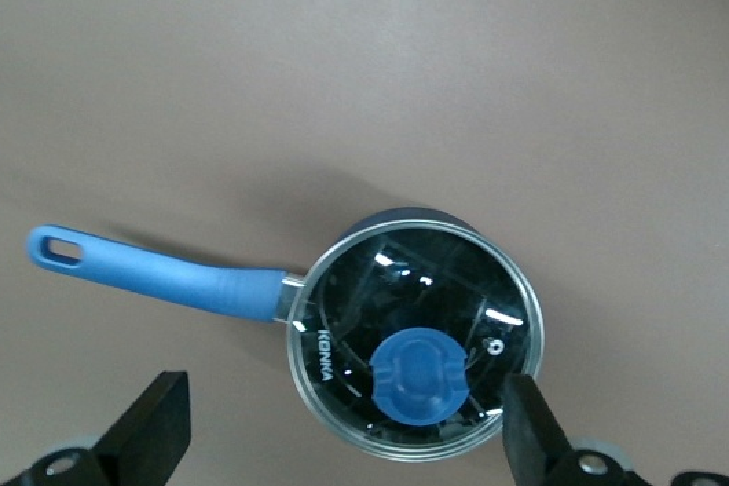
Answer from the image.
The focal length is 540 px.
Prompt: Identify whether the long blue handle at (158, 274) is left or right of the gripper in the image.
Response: I'd say left.

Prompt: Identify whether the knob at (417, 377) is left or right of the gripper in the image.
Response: I'd say right.

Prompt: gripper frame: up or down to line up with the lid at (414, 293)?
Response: Move down.

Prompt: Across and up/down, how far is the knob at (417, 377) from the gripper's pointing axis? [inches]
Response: Move 1.2 in right and 2.7 in down.

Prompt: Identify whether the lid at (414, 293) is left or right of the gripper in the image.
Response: I'd say right.

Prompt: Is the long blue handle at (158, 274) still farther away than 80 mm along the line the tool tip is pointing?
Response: yes

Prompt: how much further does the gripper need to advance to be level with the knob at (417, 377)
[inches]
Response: Estimated 6.0 in.

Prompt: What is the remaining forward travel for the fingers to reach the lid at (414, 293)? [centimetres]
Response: The lid at (414, 293): 19.1 cm.

